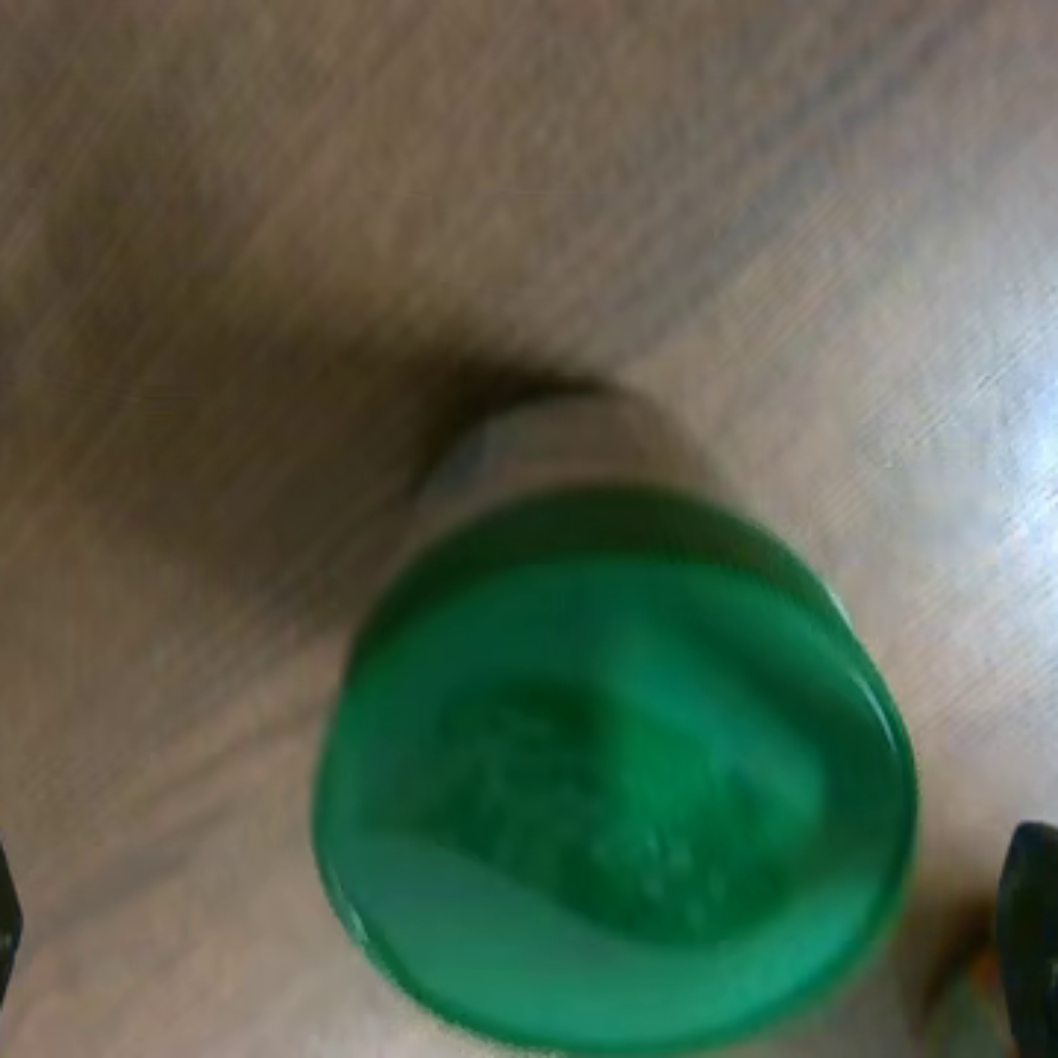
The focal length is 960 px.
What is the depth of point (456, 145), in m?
0.159
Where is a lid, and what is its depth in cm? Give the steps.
Pixel: (609, 771)
Edges: (318, 769), (915, 769)
Apparent size = 915 - 318 = 597 px
Real size ~ 6.2 cm
Depth = focal length * real size / apparent size = 960 * 6.2 / 597 = 10.0 cm
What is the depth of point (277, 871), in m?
0.207
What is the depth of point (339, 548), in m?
0.182
